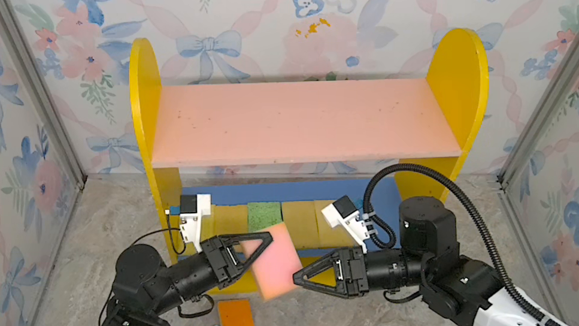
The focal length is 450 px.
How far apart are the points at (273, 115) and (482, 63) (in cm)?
32.4
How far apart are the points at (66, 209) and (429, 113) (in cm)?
94.9
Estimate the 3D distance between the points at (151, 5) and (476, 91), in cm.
65.7
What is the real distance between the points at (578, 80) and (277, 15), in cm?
68.1
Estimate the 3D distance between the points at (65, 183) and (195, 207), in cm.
71.7
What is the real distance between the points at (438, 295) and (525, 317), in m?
0.096
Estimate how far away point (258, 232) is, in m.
0.666
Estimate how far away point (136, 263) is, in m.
0.558
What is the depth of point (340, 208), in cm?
65.8
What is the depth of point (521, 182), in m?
1.217
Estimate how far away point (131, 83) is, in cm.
62.7
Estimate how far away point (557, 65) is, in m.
1.005
